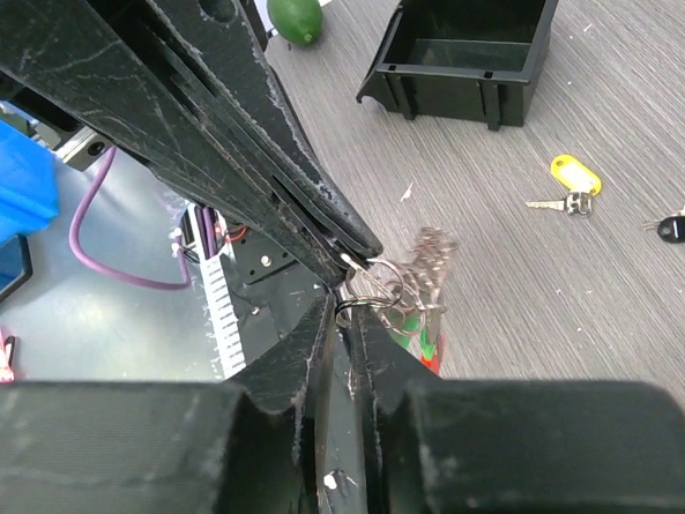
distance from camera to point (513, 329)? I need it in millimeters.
Its depth is about 371 millimeters.

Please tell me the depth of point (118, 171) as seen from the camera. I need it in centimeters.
The depth is 62.1 centimeters.

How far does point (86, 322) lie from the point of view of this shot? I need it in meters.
Approximately 0.543 meters.

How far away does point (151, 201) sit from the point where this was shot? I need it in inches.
Point (151, 201) sits about 22.7 inches away.

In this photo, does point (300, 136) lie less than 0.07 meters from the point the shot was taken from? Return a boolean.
false

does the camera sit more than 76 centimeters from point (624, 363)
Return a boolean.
false

